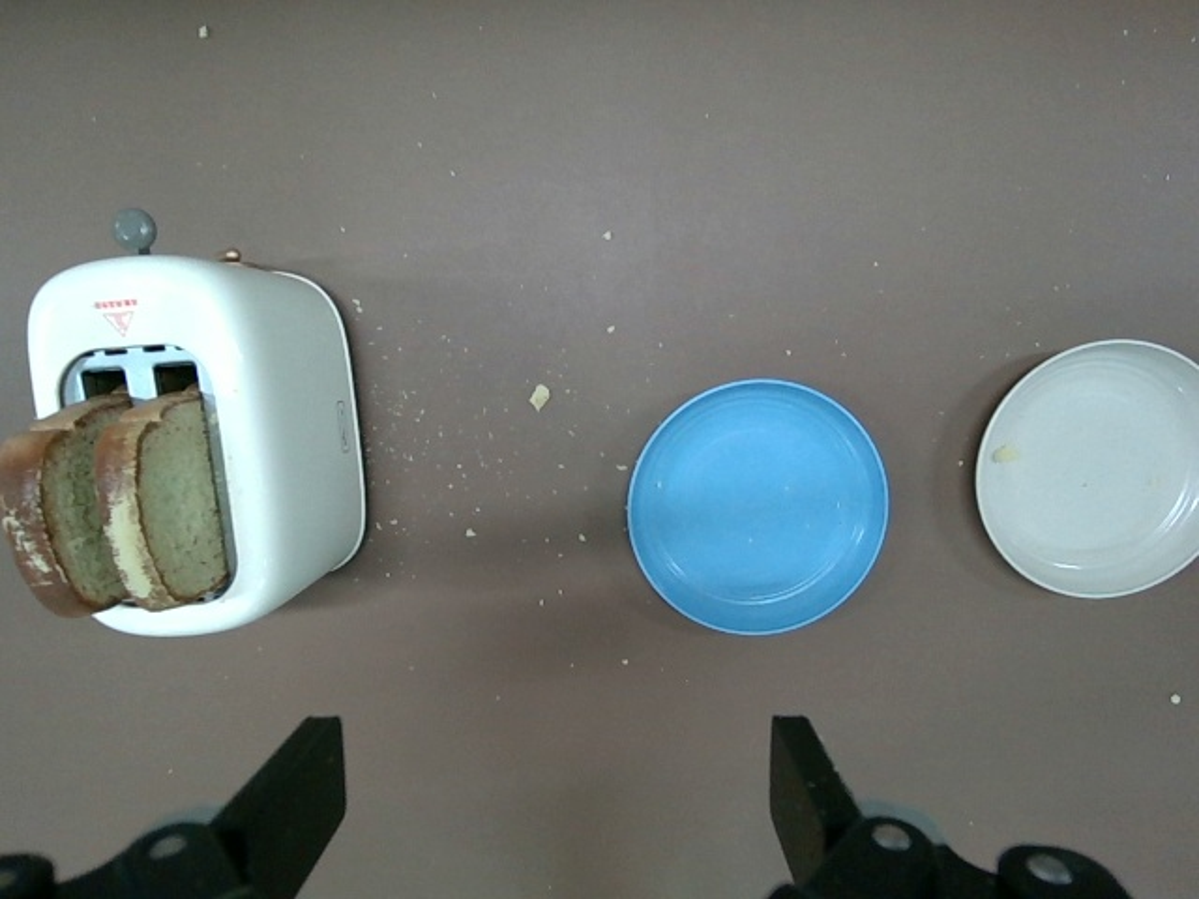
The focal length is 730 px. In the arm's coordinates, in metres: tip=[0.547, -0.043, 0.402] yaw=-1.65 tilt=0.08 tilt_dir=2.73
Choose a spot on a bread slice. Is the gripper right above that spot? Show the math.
Bread slice: at (47, 476)
Where the gripper would land: (607, 448)
Offset right in the picture ≈ -0.264 m
Offset up in the picture ≈ 0.025 m (as if seen from straight overhead; perspective puts the point's pixel below the landing spot)
Picture right, in the arm's axes = (cos(yaw), sin(yaw)) = (cos(-1.65), sin(-1.65)) = (-0.079, -0.997)
Picture up, in the arm's axes = (-sin(yaw), cos(yaw)) = (0.997, -0.079)
Move = offset right * picture right + offset up * picture up = -0.264 * (-0.079, -0.997) + 0.025 * (0.997, -0.079) = (0.046, 0.261) m
New position = tip + move = (0.547, -0.043) + (0.046, 0.261) = (0.593, 0.218) m
Distance to move = sqrt(0.046^2 + 0.261^2) = 0.265 m
Lined up (within 0.02 m)? 0.265 >= 0.02, so no
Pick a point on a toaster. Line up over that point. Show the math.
Toaster: at (152, 326)
Where the gripper would land: (607, 448)
Offset right in the picture ≈ -0.249 m
Offset up in the picture ≈ 0.098 m
Picture right, in the arm's axes = (cos(yaw), sin(yaw)) = (cos(-1.65), sin(-1.65)) = (-0.079, -0.997)
Picture up, in the arm's axes = (-sin(yaw), cos(yaw)) = (0.997, -0.079)
Move = offset right * picture right + offset up * picture up = -0.249 * (-0.079, -0.997) + 0.098 * (0.997, -0.079) = (0.117, 0.241) m
New position = tip + move = (0.547, -0.043) + (0.117, 0.241) = (0.664, 0.198) m
Distance to move = sqrt(0.117^2 + 0.241^2) = 0.268 m
Lined up before the move (within 0.02 m)? 0.268 >= 0.02, so no
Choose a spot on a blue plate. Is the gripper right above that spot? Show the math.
Blue plate: at (759, 482)
Where the gripper would land: (607, 448)
Offset right in the picture ≈ 0.120 m
Offset up in the picture ≈ -0.028 m
Picture right, in the arm's axes = (cos(yaw), sin(yaw)) = (cos(-1.65), sin(-1.65)) = (-0.079, -0.997)
Picture up, in the arm's axes = (-sin(yaw), cos(yaw)) = (0.997, -0.079)
Move = offset right * picture right + offset up * picture up = 0.120 * (-0.079, -0.997) + (-0.028) * (0.997, -0.079) = (-0.037, -0.117) m
New position = tip + move = (0.547, -0.043) + (-0.037, -0.117) = (0.510, -0.160) m
Distance to move = sqrt((-0.037)^2 + (-0.117)^2) = 0.123 m
Lined up (within 0.02 m)? 0.123 >= 0.02, so no
